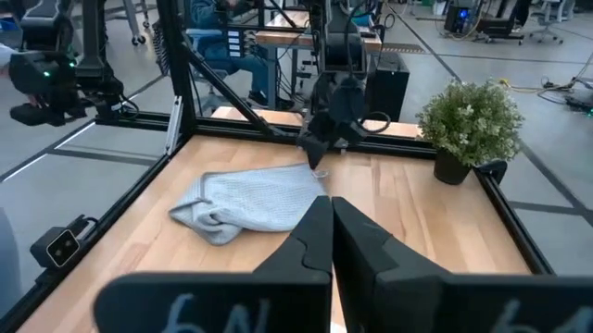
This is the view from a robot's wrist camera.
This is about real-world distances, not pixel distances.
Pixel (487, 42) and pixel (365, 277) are 6.52 meters apart.
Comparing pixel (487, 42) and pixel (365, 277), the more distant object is pixel (487, 42).
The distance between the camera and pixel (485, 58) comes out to 4.41 meters.
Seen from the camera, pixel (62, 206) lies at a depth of 1.61 meters.
